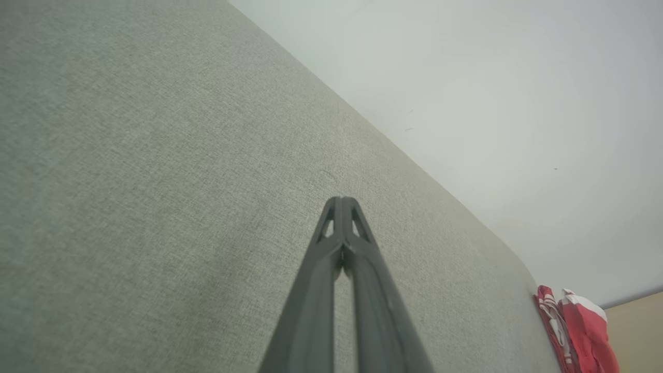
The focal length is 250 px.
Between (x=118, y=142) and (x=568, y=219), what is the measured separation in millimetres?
1101

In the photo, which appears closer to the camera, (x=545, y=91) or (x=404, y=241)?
(x=404, y=241)

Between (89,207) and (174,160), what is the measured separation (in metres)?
0.054

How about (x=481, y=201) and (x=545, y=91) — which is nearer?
(x=545, y=91)

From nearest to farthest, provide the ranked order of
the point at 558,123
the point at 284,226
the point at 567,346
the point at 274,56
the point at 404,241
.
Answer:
the point at 284,226 → the point at 404,241 → the point at 274,56 → the point at 567,346 → the point at 558,123

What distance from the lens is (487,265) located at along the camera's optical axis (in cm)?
40.1

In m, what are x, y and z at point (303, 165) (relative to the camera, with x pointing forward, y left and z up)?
(0.237, 0.026, 0.030)

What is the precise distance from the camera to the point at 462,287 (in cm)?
30.9

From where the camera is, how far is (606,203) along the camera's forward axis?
0.718m

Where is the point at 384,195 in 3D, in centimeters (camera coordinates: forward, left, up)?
(30.5, -6.6, 0.2)

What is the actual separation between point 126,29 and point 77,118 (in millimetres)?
109

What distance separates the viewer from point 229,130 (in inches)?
8.01

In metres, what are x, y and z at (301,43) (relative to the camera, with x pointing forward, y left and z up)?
(0.547, 0.066, 0.340)

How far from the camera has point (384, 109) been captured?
623 mm

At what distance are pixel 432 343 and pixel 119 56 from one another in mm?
353

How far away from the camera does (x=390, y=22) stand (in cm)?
50.6

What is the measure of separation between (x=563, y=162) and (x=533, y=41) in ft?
1.160

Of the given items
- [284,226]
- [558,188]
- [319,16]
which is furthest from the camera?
[558,188]

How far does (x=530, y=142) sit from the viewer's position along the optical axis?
63.4 cm

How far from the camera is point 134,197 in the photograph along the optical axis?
0.138 meters

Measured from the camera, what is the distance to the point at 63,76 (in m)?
0.145

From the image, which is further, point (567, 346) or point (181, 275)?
point (567, 346)

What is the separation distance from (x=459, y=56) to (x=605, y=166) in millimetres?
538
